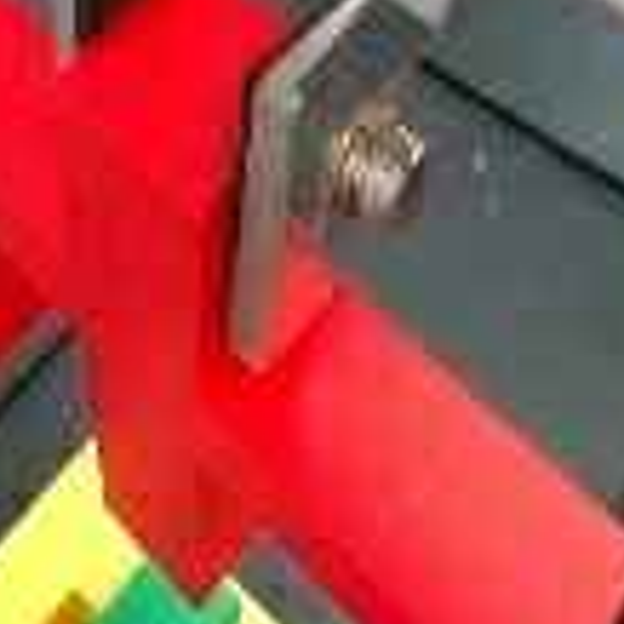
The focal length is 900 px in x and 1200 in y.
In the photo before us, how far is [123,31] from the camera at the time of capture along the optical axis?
141 millimetres

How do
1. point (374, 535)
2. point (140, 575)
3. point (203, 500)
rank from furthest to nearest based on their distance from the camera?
1. point (140, 575)
2. point (203, 500)
3. point (374, 535)

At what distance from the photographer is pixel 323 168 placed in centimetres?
11.9

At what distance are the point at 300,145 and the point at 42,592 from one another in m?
0.284

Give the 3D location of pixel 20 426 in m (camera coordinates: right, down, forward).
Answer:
(-0.157, 0.046, 0.466)

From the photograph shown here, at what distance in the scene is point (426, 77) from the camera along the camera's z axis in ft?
2.183

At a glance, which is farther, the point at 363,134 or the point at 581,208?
the point at 581,208

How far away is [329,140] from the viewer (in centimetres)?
11.6

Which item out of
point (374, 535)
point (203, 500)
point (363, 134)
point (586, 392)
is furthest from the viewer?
point (586, 392)

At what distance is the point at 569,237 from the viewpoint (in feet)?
1.952

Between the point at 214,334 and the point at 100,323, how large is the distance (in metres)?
0.028

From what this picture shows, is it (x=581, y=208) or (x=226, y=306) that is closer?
(x=226, y=306)

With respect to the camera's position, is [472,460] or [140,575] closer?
[472,460]

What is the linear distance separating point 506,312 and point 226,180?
0.444 meters

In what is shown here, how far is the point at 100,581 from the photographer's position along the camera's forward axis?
36.6 centimetres

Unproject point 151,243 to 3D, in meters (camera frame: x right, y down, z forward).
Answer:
(-0.024, -0.008, 0.136)

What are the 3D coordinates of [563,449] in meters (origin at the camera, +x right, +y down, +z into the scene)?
(0.131, 0.056, 0.508)

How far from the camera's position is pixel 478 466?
152 millimetres

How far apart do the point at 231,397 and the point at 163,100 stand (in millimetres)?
40

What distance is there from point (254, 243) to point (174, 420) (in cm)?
4.1

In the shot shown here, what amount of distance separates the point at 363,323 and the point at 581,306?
1.405 feet

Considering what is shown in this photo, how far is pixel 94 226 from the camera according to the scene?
146 mm

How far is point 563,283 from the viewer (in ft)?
1.880
